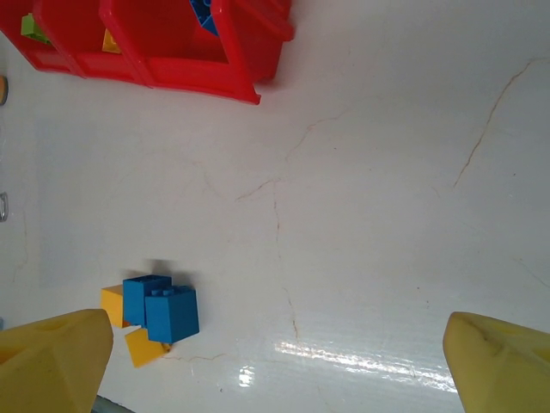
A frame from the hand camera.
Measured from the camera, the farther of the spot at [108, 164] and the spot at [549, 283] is the spot at [108, 164].
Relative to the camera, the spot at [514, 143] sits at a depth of 17.5 cm.
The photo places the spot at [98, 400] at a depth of 39.9 cm.
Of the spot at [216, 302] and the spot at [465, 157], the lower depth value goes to the spot at [465, 157].
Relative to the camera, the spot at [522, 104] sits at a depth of 17.3 cm.
